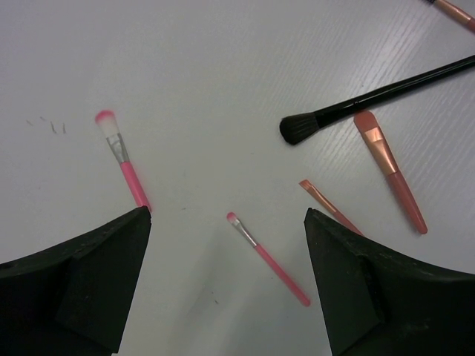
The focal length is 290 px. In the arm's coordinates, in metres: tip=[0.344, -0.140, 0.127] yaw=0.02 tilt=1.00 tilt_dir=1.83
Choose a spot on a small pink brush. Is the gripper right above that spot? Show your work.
Small pink brush: at (267, 258)
Going straight down, the gripper lands at: (277, 210)
Error right in the image ≈ -0.010 m
Error up in the image ≈ -0.044 m
Image right, in the arm's axes = (cos(yaw), sin(yaw)) = (cos(0.02), sin(0.02)) = (1.000, 0.020)
Image up, in the arm's axes = (-sin(yaw), cos(yaw)) = (-0.020, 1.000)
Move = error right · image right + error up · image up = -0.010 · (1.000, 0.020) + (-0.044) · (-0.020, 1.000) = (-0.009, -0.044) m
New position = tip + move = (0.344, -0.140) + (-0.009, -0.044) = (0.335, -0.184) m
Length of the move = √((-0.009)² + (-0.044)²) = 0.045 m
Lined up (within 0.02 m)? 0.045 ≥ 0.02, so no
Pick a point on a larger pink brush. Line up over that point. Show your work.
Larger pink brush: at (122, 162)
Going straight down, the gripper lands at: (277, 210)
Error right in the image ≈ -0.160 m
Error up in the image ≈ 0.049 m
Image right, in the arm's axes = (cos(yaw), sin(yaw)) = (cos(0.02), sin(0.02)) = (1.000, 0.020)
Image up, in the arm's axes = (-sin(yaw), cos(yaw)) = (-0.020, 1.000)
Move = error right · image right + error up · image up = -0.160 · (1.000, 0.020) + 0.049 · (-0.020, 1.000) = (-0.161, 0.046) m
New position = tip + move = (0.344, -0.140) + (-0.161, 0.046) = (0.183, -0.094) m
Length of the move = √((-0.161)² + 0.046²) = 0.167 m
Lined up before moving (within 0.02 m)? 0.167 ≥ 0.02, so no
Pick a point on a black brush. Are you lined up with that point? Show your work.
Black brush: at (371, 99)
Going straight down, the gripper lands at: (277, 210)
Error right in the image ≈ 0.081 m
Error up in the image ≈ 0.089 m
Image right, in the arm's axes = (cos(yaw), sin(yaw)) = (cos(0.02), sin(0.02)) = (1.000, 0.020)
Image up, in the arm's axes = (-sin(yaw), cos(yaw)) = (-0.020, 1.000)
Move = error right · image right + error up · image up = 0.081 · (1.000, 0.020) + 0.089 · (-0.020, 1.000) = (0.079, 0.091) m
New position = tip + move = (0.344, -0.140) + (0.079, 0.091) = (0.423, -0.049) m
Length of the move = √(0.079² + 0.091²) = 0.121 m
Lined up (within 0.02 m)? 0.121 ≥ 0.02, so no
